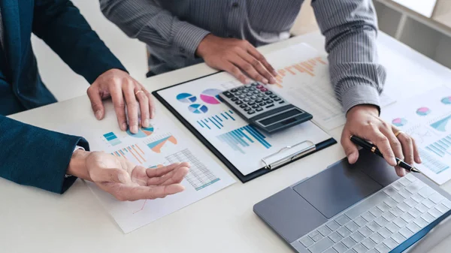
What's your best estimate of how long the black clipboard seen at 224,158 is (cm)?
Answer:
31.7 cm
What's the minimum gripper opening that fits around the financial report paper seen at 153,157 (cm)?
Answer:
19.8 cm
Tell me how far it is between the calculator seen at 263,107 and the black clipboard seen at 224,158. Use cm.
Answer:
14.4 cm
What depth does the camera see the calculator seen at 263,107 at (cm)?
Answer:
113.0 cm
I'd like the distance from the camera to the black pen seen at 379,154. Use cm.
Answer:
104.7 cm
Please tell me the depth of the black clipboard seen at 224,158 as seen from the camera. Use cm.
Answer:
104.0 cm
